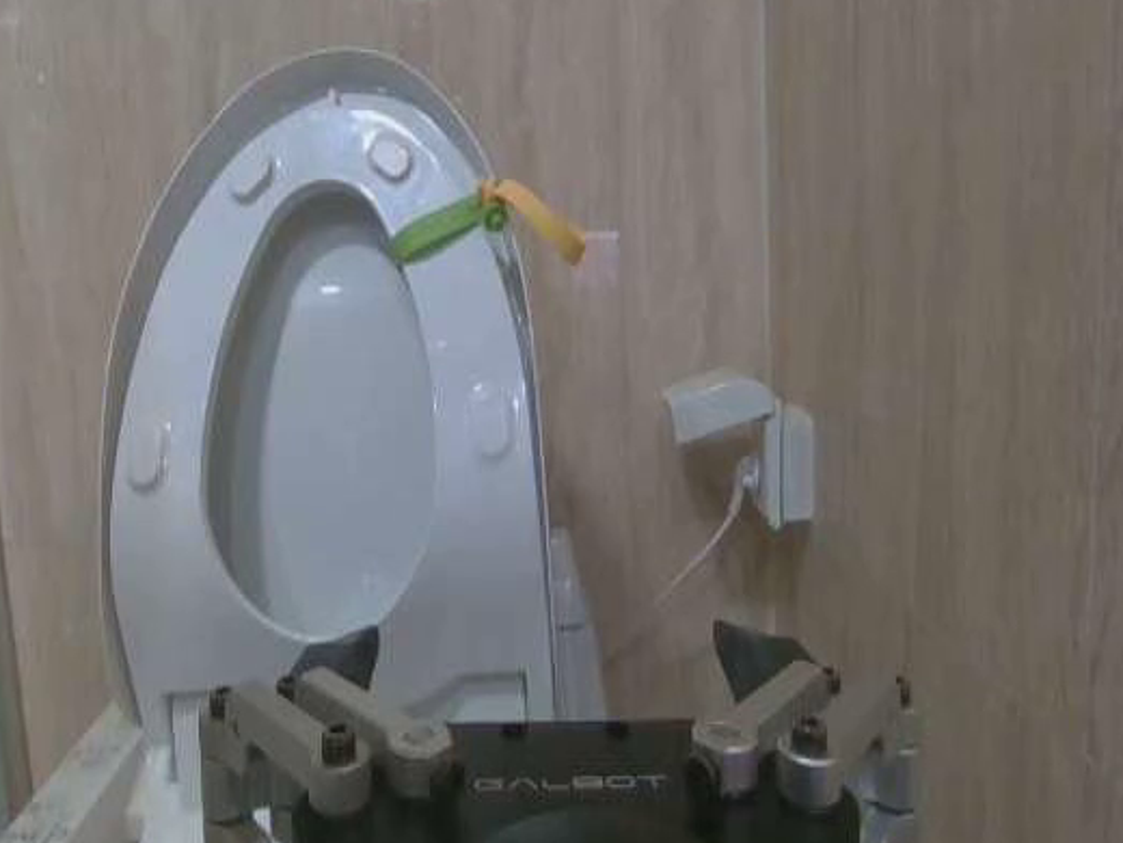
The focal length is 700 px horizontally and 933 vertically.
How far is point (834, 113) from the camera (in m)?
0.687
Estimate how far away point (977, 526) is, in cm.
48.2
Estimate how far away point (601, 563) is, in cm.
93.8
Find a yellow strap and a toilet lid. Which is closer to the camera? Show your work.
Yellow strap: pixel (566, 238), depth ~ 57.9 cm
Toilet lid: pixel (322, 470), depth ~ 64.8 cm
Comparison: 57.9 < 64.8
Closer to the camera: yellow strap
